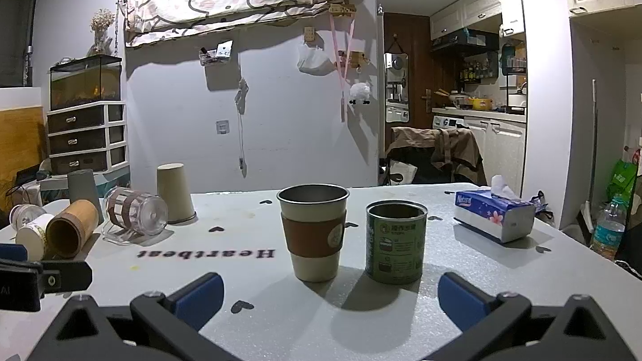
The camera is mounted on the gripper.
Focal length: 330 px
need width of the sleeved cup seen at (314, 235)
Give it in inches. Around 2.7 inches across.
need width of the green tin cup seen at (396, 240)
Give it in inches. 2.7 inches, roughly.
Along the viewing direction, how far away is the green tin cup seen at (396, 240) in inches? It's about 14.1 inches away.
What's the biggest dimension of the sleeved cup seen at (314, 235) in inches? Around 4.8 inches, longest side.
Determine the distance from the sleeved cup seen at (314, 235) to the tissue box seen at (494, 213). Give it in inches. Around 11.0 inches.
